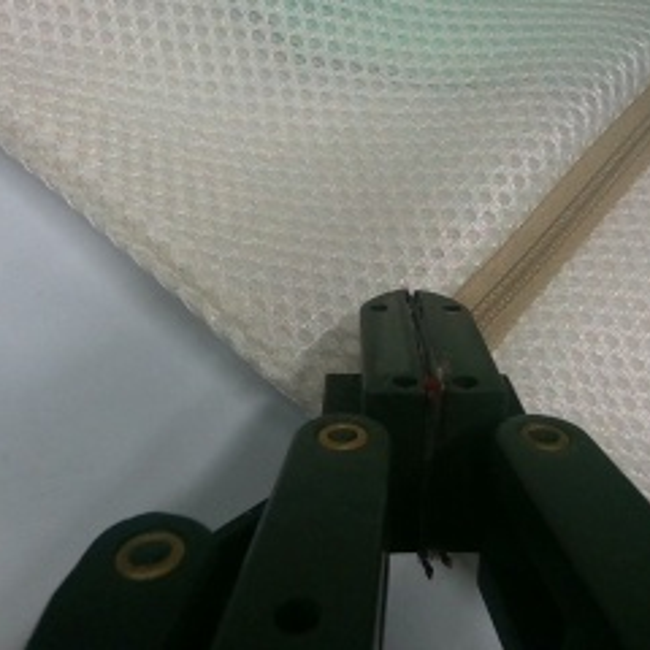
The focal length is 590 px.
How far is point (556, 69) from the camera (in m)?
0.138
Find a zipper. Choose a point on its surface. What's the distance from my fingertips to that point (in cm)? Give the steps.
Where the fingertips would meet: at (405, 364), depth: about 11.4 cm
Zipper: at (608, 163), depth: about 12.3 cm
Ahead = object depth - fingertip depth = 12.3 - 11.4 = 0.9 cm
Right of the fingertips: about 4.4 cm
Down from the fingertips: about -4.1 cm
Total distance = sqrt(ahead^2 + right^2 + down^2) = sqrt(0.9^2 + 4.4^2 + (-4.1)^2) = 6.1 cm
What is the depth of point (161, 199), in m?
0.120
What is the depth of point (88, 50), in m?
0.130
